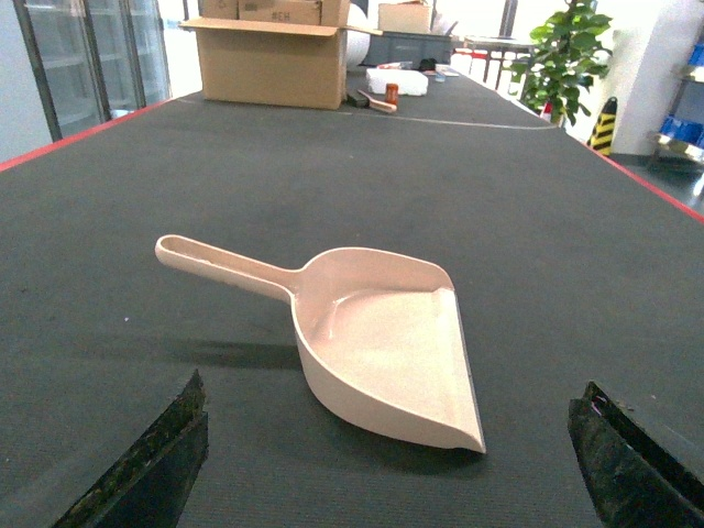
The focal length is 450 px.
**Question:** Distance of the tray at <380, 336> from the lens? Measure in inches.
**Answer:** About 17.2 in.

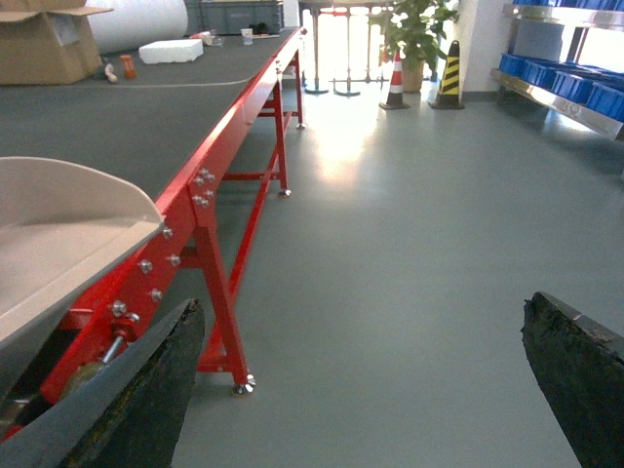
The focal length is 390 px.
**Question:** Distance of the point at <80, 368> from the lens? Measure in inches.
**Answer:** About 15.9 in.

